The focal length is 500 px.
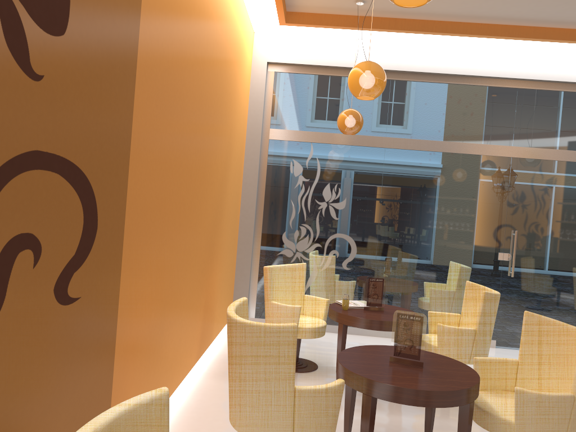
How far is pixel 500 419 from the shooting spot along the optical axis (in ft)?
9.74

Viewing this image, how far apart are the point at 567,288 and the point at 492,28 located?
3433 mm

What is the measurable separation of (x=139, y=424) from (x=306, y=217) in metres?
5.26

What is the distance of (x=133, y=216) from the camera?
2.70 m

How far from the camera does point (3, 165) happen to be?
1548mm

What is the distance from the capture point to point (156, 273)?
319 centimetres

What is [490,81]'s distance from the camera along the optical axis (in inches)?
255

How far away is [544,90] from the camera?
6.46 meters

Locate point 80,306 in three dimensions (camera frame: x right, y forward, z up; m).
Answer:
(-0.90, 2.16, -0.39)

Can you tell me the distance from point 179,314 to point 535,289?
484 cm

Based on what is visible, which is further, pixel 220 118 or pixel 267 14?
pixel 267 14

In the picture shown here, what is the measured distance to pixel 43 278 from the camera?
6.02 ft

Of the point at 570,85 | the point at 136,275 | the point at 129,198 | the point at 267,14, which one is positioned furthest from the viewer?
the point at 570,85

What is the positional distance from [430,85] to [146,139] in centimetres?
475

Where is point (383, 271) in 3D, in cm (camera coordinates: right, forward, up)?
(127, 659, -73)

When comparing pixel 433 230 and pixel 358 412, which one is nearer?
pixel 358 412

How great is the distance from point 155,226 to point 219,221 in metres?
2.12

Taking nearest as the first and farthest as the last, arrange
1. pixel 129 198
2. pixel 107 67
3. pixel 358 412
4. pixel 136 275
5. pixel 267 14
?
pixel 107 67
pixel 129 198
pixel 136 275
pixel 358 412
pixel 267 14

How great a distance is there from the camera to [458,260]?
654 centimetres

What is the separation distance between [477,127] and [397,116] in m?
1.05

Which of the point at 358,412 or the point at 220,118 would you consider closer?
the point at 358,412

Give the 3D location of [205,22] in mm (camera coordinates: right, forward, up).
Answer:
(-652, 3920, 1518)

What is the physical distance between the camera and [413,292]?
6578 millimetres
